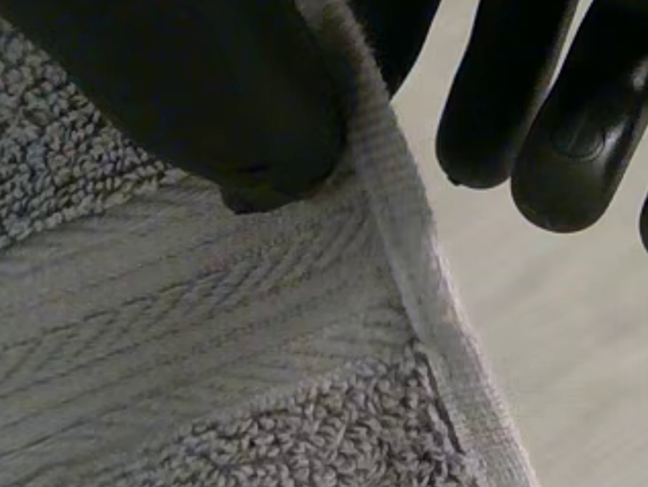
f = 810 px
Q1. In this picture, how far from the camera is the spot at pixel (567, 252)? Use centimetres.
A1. About 52.3 centimetres from the camera.

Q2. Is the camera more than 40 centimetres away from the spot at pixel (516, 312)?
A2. Yes

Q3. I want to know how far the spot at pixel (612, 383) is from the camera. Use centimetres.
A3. Approximately 52.7 centimetres.

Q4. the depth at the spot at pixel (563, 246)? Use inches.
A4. Roughly 20.6 inches.

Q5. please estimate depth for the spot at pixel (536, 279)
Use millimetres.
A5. It's roughly 530 millimetres from the lens.

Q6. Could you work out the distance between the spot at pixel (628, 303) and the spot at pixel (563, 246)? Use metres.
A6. approx 0.059 metres

